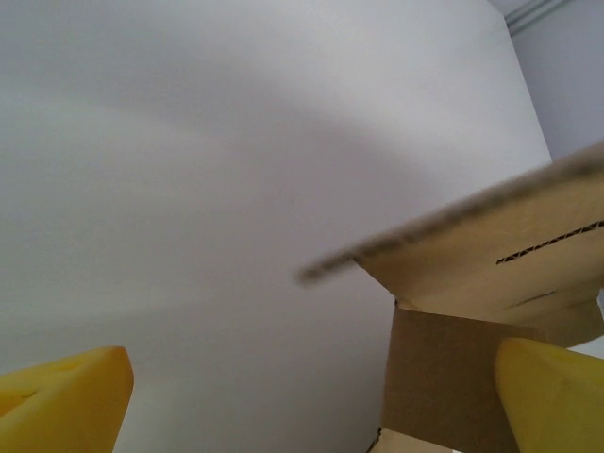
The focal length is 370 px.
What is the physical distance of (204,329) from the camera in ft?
0.52

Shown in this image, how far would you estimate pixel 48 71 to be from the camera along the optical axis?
0.473ft

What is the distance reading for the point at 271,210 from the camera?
0.664 ft

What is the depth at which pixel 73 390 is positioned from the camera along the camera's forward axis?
74 millimetres

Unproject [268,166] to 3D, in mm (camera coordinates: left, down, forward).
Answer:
(17, -34, 210)

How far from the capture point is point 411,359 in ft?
0.35

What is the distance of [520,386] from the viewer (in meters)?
0.08

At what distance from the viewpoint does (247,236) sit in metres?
0.19

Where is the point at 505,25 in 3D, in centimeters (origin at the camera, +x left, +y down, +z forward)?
(-41.3, -40.1, 73.3)

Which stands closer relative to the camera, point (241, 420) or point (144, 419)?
point (144, 419)

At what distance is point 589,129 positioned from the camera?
0.67 m

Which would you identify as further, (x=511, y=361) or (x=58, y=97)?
(x=58, y=97)

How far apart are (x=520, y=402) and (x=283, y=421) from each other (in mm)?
119

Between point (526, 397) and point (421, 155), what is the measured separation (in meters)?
0.28

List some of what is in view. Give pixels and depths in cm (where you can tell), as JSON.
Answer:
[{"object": "box", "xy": [500, 245]}, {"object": "table", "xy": [217, 189], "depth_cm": 18.3}]

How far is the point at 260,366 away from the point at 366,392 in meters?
0.08

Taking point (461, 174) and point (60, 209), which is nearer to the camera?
point (60, 209)

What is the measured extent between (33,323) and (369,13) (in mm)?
356
